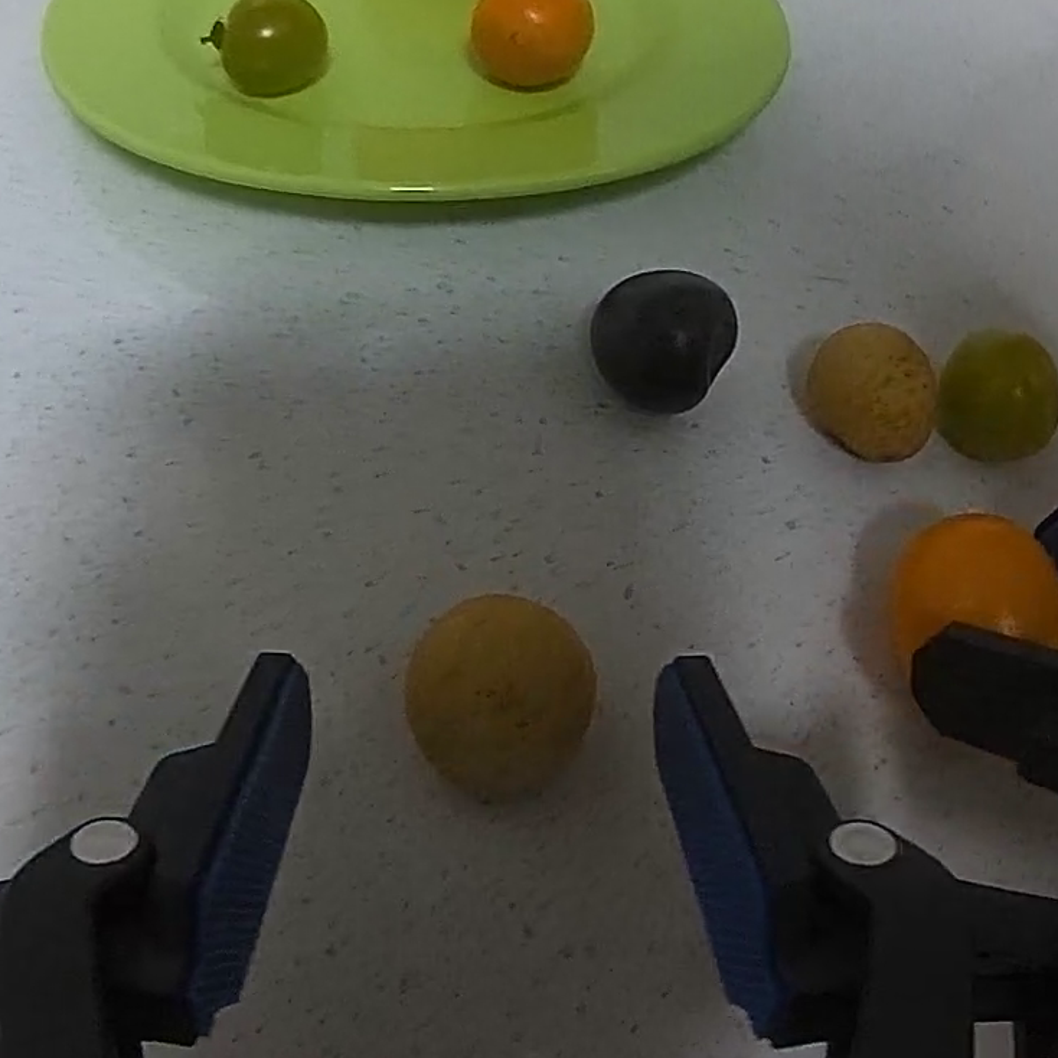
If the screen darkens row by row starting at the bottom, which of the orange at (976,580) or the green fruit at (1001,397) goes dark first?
the orange
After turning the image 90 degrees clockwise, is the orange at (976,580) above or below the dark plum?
below
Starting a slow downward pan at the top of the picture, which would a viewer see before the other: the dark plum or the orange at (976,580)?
the dark plum
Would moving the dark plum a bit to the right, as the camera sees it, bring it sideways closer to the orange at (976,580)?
yes
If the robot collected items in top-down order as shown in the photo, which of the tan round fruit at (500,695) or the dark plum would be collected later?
the tan round fruit
